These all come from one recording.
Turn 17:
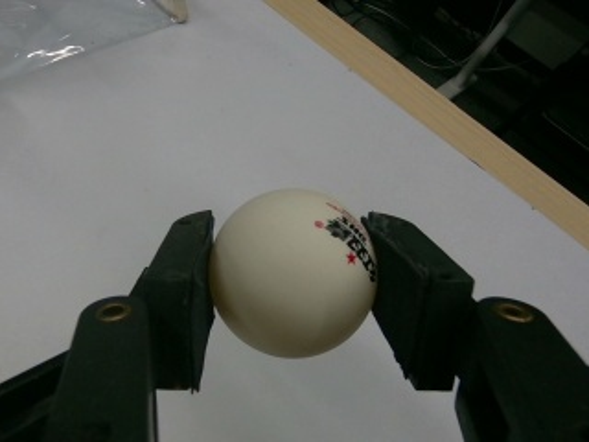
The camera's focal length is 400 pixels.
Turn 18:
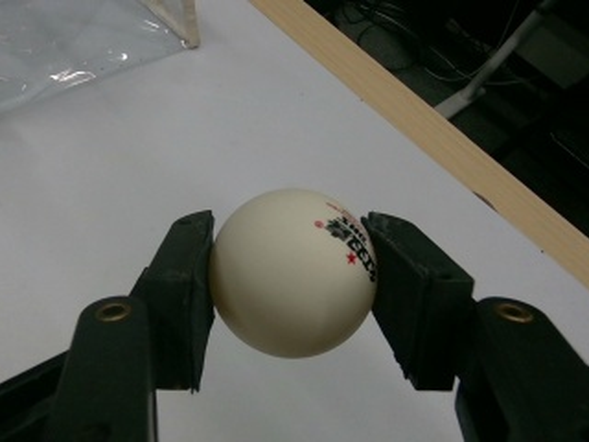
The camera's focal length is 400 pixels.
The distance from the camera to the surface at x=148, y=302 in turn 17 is 7.1 cm.
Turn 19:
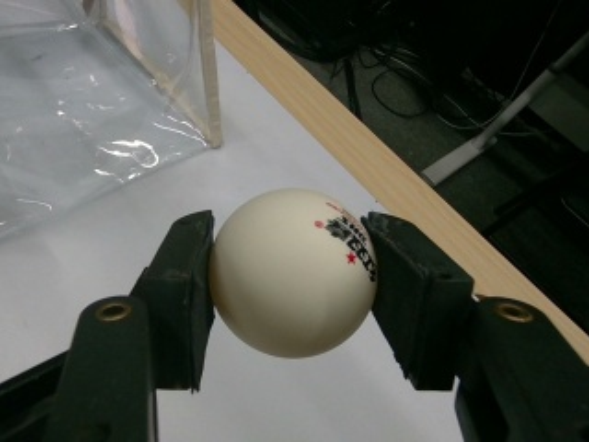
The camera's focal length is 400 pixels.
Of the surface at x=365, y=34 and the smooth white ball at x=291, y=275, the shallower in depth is the smooth white ball at x=291, y=275.
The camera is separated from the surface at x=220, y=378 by 25.5 cm.
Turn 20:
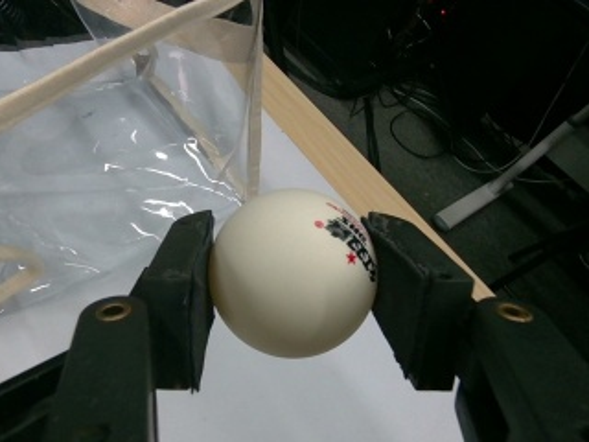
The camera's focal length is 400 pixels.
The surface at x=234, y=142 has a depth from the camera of 32.6 cm.
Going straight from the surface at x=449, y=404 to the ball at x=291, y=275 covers 31.5 cm.
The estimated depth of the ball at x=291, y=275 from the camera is 8.0 cm.
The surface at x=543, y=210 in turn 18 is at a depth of 41.3 cm.
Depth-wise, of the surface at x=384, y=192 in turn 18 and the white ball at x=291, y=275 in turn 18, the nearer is the white ball at x=291, y=275 in turn 18.
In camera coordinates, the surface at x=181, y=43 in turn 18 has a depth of 34.1 cm.
